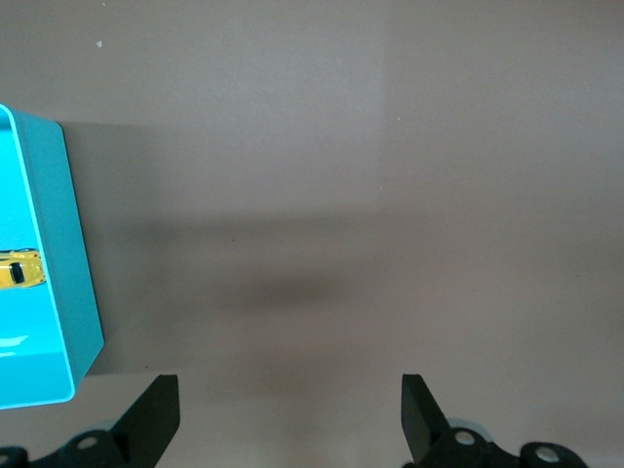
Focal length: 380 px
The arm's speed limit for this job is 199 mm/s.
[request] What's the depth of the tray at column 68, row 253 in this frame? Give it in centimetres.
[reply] 43.1
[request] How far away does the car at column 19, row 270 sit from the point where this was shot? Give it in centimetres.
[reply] 44.6
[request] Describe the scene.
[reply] A bright blue open container sits at the left edge of a plain grey surface, with a small yellow toy car inside it. Two black gripper fingers reach in from the bottom of the view. The rest of the surface is mostly empty, with some soft shadows.
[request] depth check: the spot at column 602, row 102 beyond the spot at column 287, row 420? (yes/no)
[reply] no
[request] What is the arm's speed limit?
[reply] The arm's speed limit is 199 mm/s.
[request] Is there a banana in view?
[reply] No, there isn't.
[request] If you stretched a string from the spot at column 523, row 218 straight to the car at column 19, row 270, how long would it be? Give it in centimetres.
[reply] 65.7
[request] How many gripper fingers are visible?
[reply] Two.
